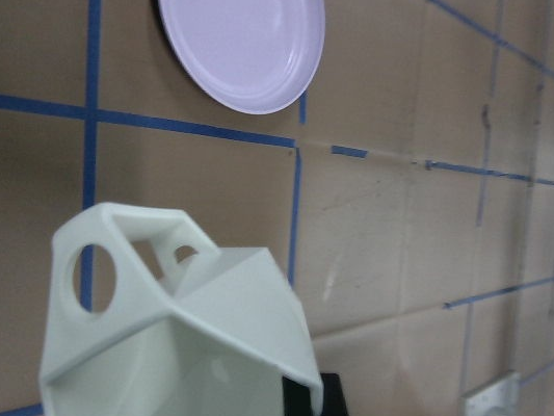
Between the spot at pixel (16, 121) and the spot at pixel (307, 118), which is nearer the lens?

spot at pixel (16, 121)

Between the spot at pixel (465, 313) and the spot at pixel (310, 30), which is nearer the lens?

spot at pixel (310, 30)

Between the spot at pixel (301, 335) and the spot at pixel (9, 386), which is nearer the lens?

spot at pixel (301, 335)

How far does the camera sit from the spot at pixel (474, 407), in inches? Leave out the unit.

36.7

Determine the distance from the spot at pixel (465, 313) to the spot at pixel (9, 386). (in inches) Leave out the unit.

30.3

